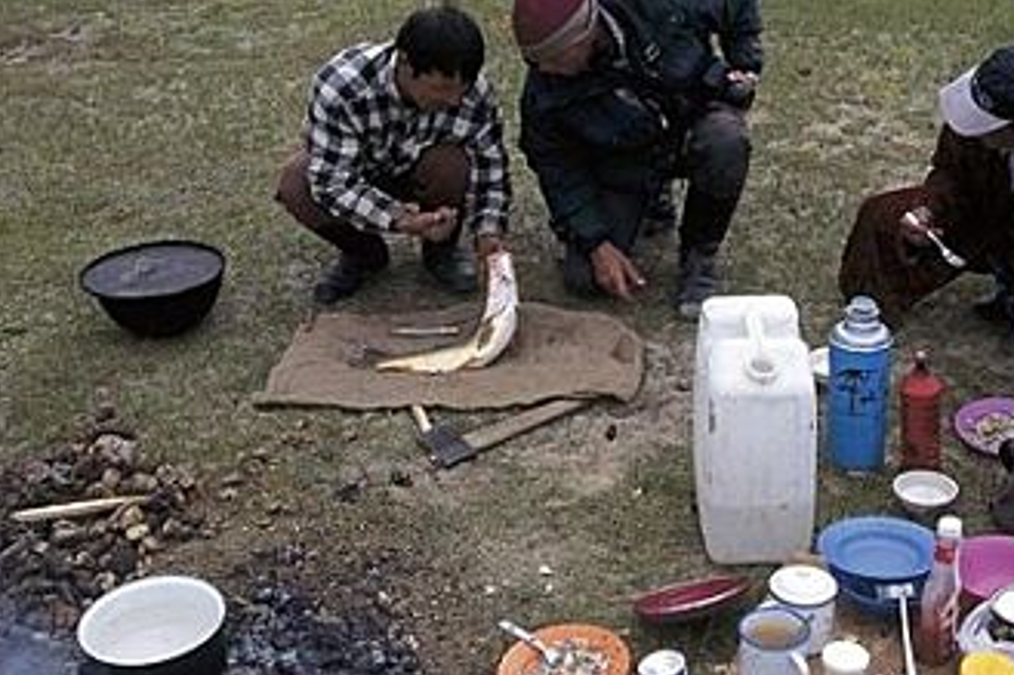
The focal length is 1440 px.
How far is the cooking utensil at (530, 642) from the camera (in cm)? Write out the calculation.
Edge pixels: (499, 621), (561, 661)
True size ≈ 17.2 cm
Size in the image = √((561 − 499)² + (661 − 621)²) = 74 px
Depth = focal length × true size ÷ size in the image = 1440 × 17.2 ÷ 74 = 334.7 cm
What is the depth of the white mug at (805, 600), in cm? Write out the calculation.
Edge pixels: (812, 562), (812, 654)
True size ≈ 20.4 cm
Size in the image = 654 − 562 = 92 px
Depth = focal length × true size ÷ size in the image = 1440 × 20.4 ÷ 92 = 319.3 cm
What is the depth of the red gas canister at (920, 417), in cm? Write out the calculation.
Edge pixels: (920, 351), (920, 469)
True size ≈ 32.7 cm
Size in the image = 469 − 351 = 118 px
Depth = focal length × true size ÷ size in the image = 1440 × 32.7 ÷ 118 = 399.1 cm
